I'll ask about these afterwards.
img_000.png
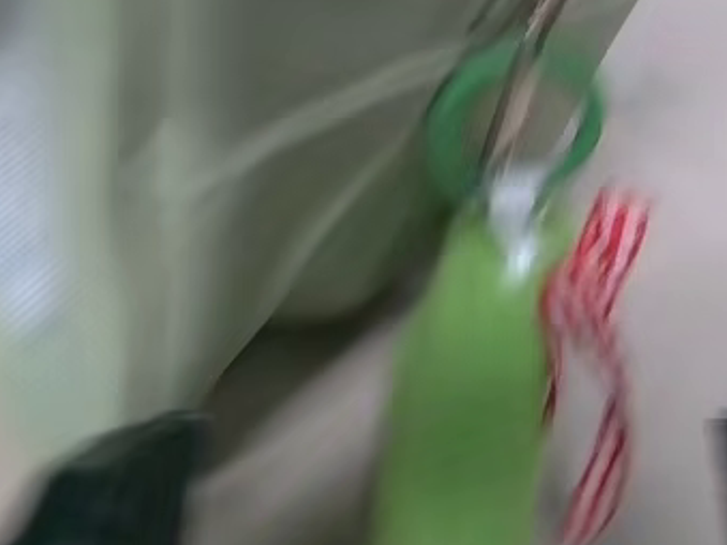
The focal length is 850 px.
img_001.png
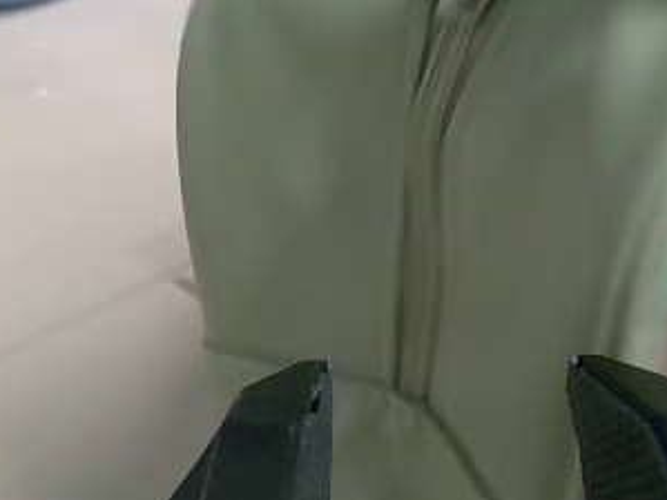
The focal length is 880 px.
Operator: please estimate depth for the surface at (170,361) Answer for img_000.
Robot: 10.9 cm
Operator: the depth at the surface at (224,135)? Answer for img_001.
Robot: 16.2 cm
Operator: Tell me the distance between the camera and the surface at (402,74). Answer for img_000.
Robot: 10.8 cm
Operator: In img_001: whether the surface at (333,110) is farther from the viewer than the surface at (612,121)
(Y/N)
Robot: Y
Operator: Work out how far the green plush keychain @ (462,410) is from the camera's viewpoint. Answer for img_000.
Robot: 10.9 cm
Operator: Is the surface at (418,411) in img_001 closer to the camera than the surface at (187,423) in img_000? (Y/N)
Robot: N
